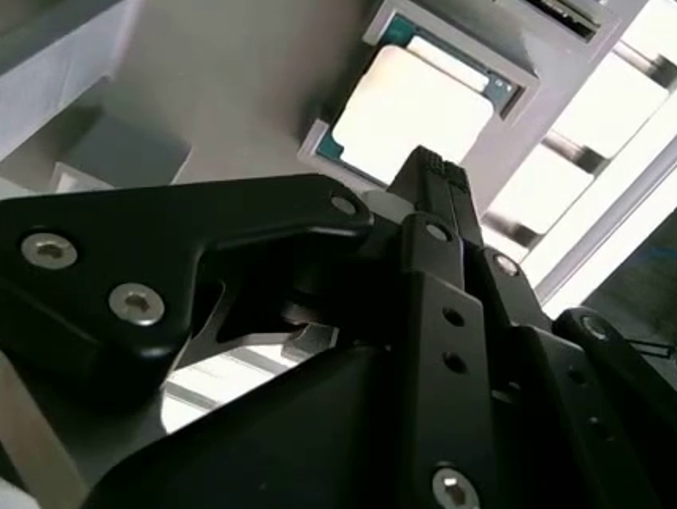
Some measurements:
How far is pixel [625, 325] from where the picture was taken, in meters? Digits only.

1.348

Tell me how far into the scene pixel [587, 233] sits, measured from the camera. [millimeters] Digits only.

251

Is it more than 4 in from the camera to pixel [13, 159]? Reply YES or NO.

YES

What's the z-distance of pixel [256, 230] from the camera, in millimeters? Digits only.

101

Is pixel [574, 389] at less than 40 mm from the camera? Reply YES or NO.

NO

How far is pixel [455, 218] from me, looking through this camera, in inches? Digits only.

5.6

